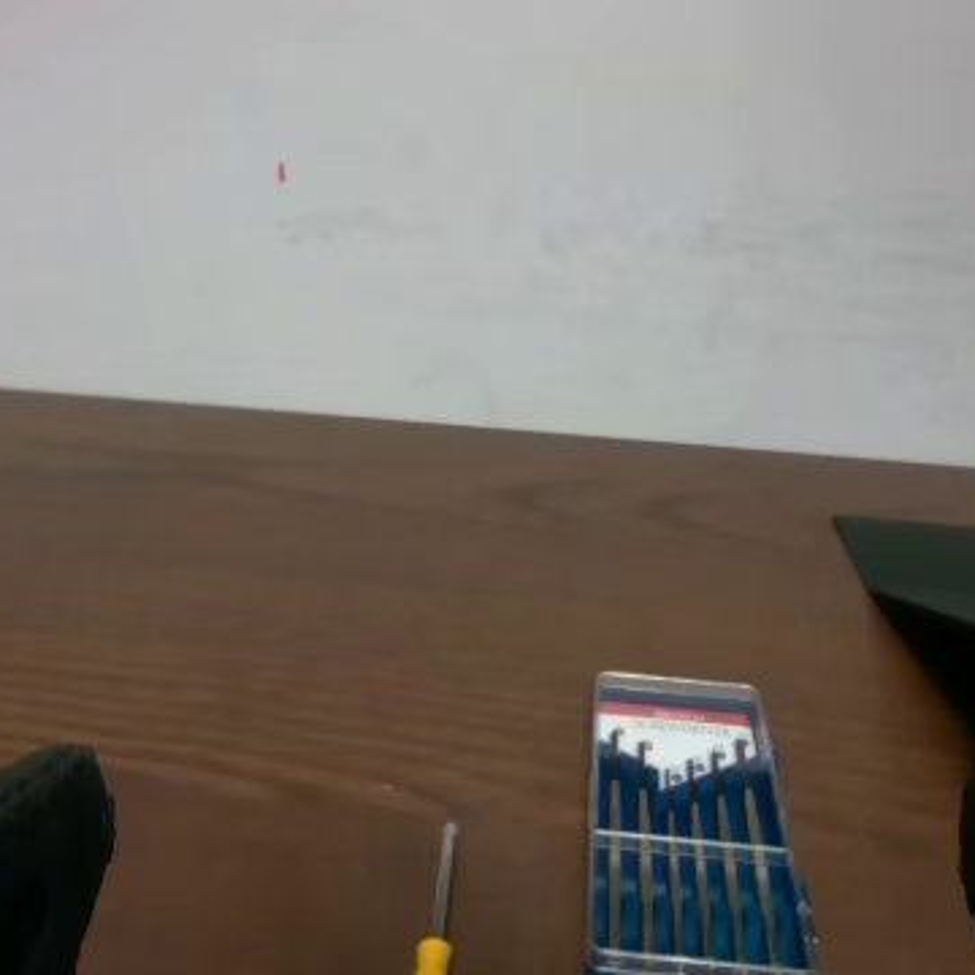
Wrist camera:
Relative to the end effector, the blue screwdriver-set case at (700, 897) falls on the right.
Along the gripper's pointing direction, the blue screwdriver-set case lies ahead of the fingertips by 12.4 cm.
